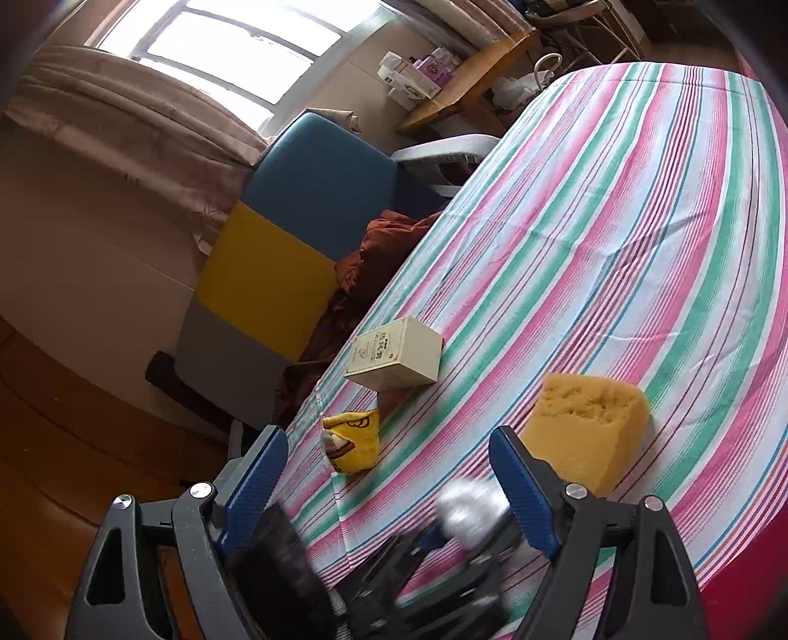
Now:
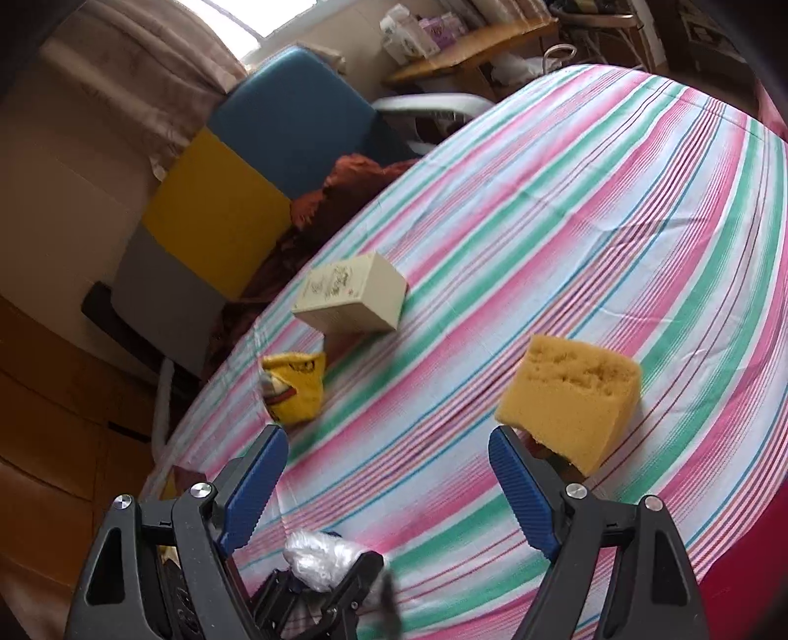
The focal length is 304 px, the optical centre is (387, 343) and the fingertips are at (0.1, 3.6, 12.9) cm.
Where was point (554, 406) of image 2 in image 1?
[562, 439]
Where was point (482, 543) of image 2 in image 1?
[515, 564]
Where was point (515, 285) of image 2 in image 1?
[533, 328]
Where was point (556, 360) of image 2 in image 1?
[564, 395]
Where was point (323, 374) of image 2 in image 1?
[378, 428]
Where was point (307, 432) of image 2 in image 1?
[367, 480]
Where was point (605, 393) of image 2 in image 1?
[606, 420]
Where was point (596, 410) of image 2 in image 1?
[598, 438]
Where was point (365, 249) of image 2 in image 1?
[404, 309]
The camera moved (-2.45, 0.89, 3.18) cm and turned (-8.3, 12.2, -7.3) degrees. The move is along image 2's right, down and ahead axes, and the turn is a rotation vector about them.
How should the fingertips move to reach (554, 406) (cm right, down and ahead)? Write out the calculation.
Same point in image 1: (562, 439)
Lens distortion: large, but it mostly cancels out here
With the camera's turn undone = (562, 439) rotated by (8.3, -12.2, 7.3) degrees = (471, 401)
Shift in x = 471 - 554 = -83 px
Pixels from centre = 471 - 387 = 84 px
Depth = (focal length · move right - pixels from centre · move ahead) / shift = (304 · (-2.45) - 84 · 3.18) / (-83) = (-744.8 - 267.12) / (-83) = -1011.92 / (-83) = 12.2 cm
Right of the camera ≈ 7.7 cm
Down from the camera ≈ 2.9 cm
Offset = (right, down, depth) - fingertips = (7.7, 2.9, 12.2) - (0.1, 3.6, 12.9) = (7.6, -0.7, -0.7) cm
Would closing now pinch that exact spot? no
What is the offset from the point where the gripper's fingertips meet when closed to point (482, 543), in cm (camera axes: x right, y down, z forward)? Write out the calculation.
Same point in image 1: (515, 564)
Lens distortion: too large to triangulate
Estimated depth ≈ 14.3 cm
Right of the camera ≈ 5.6 cm
Down from the camera ≈ 11.7 cm
Offset = (right, down, depth) - fingertips = (5.6, 11.7, 14.3) - (0.1, 3.6, 12.9) = (5.5, 8.1, 1.4) cm
Would closing now pinch that exact spot? no
